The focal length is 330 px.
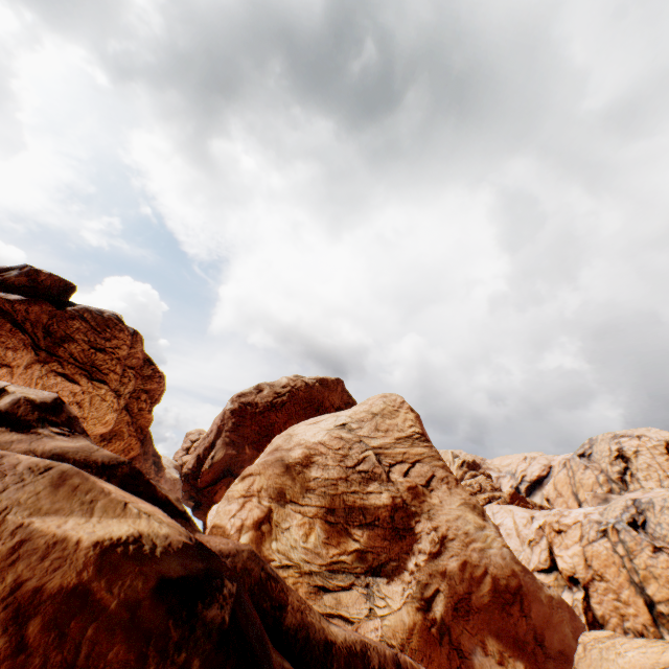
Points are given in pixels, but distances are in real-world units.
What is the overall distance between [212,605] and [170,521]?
1.29m

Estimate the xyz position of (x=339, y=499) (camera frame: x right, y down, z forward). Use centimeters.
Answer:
(37, 1301, 2644)

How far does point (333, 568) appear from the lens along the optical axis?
23.4 m

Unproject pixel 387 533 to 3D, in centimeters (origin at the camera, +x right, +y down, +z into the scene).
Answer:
(396, 1495, 2511)

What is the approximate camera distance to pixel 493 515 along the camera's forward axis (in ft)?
205

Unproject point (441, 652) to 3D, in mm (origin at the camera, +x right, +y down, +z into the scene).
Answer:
(6416, 19061, 20031)

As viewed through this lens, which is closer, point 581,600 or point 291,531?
point 291,531

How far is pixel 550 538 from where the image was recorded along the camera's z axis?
42781mm

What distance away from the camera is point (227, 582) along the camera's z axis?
280 centimetres

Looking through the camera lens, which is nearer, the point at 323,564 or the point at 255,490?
the point at 323,564

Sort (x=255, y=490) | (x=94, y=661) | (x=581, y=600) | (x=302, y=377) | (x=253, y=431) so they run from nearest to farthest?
(x=94, y=661)
(x=255, y=490)
(x=581, y=600)
(x=253, y=431)
(x=302, y=377)

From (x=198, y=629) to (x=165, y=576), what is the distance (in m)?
0.45

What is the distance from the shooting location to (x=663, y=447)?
68.6 meters

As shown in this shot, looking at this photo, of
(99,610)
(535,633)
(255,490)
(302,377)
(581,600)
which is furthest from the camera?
(302,377)

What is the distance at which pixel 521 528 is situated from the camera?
5531 centimetres

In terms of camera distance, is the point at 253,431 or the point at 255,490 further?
the point at 253,431

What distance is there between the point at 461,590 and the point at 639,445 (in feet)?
248

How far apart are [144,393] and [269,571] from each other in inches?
1158

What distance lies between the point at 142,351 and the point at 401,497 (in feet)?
85.0

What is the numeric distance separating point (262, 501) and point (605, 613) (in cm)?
3743

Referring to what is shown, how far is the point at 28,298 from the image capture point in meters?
23.9

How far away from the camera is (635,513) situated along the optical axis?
3659 centimetres

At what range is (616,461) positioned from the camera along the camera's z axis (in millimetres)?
72500
